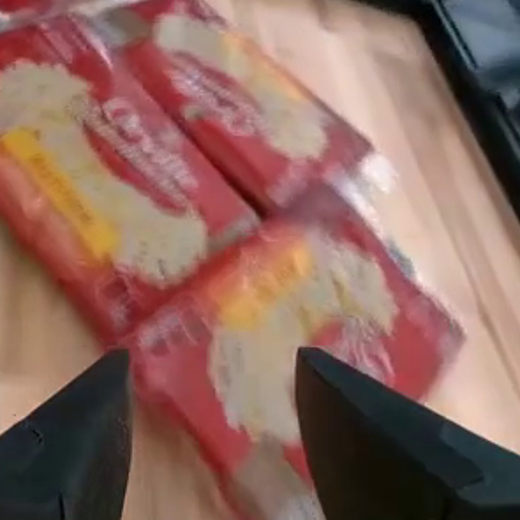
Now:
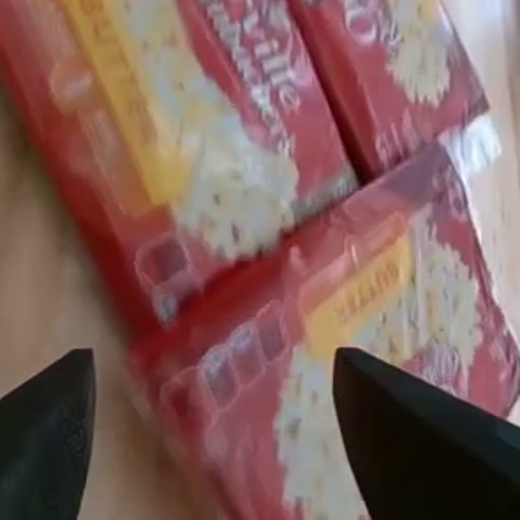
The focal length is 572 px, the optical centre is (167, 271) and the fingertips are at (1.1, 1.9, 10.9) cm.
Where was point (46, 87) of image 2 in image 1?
[22, 211]
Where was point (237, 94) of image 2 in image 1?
[146, 186]
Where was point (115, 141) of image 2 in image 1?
[67, 228]
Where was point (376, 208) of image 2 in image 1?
[275, 233]
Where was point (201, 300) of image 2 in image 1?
[144, 308]
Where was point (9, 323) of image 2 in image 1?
[28, 343]
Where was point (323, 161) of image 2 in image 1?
[225, 211]
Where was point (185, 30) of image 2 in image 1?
[101, 159]
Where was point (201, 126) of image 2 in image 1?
[122, 208]
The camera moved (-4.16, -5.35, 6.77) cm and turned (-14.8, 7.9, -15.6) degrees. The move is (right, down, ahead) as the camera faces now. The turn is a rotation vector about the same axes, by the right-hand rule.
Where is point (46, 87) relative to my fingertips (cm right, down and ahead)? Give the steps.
Match in image 1: (22, 211)
Lens distortion: small
With the camera's turn undone = (22, 211) rotated by (14.8, -7.9, 15.6) degrees = (-33, -5)
Shift in y = -5 - 87 = -92 px
Pixels from centre = -5 - 271 = -276 px
Depth = (focal length × move down - pixels from centre × move ahead) / shift = (572 × (-5.35) - (-276) × 6.77) / (-92) = (-3060.2 - (-1868.52)) / (-92) = -1191.68 / (-92) = 13.0 cm
Right of the camera = (x - centre x) × depth / focal length = (46 - 167) × 13.0 / 572 = -2.8 cm
Down from the camera = (y - centre y) × depth / focal length = (87 - 271) × 13.0 / 572 = -4.2 cm
From the fingertips = (right, down, depth) - fingertips = (-2.8, -4.2, 13.0) - (1.1, 1.9, 10.9) = (-3.9, -6.1, 2.1) cm
Would the fingertips close on that exact spot? no
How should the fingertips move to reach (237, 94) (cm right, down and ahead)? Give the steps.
Match in image 1: (146, 186)
Lens distortion: small
With the camera's turn undone = (146, 186) rotated by (14.8, -7.9, 15.6) degrees = (109, 11)
Shift in x = 109 - 237 = -128 px
Pixels from centre = 109 - 167 = -58 px
Depth = (focal length × move right - pixels from centre × move ahead) / shift = (572 × (-4.16) - (-58) × 6.77) / (-128) = (-2379.52 - (-392.66)) / (-128) = -1986.86 / (-128) = 15.5 cm
Right of the camera = (x - centre x) × depth / focal length = (237 - 167) × 15.5 / 572 = 1.9 cm
Down from the camera = (y - centre y) × depth / focal length = (94 - 271) × 15.5 / 572 = -4.8 cm
From the fingertips = (right, down, depth) - fingertips = (1.9, -4.8, 15.5) - (1.1, 1.9, 10.9) = (0.8, -6.7, 4.6) cm
Would the fingertips close on that exact spot? no
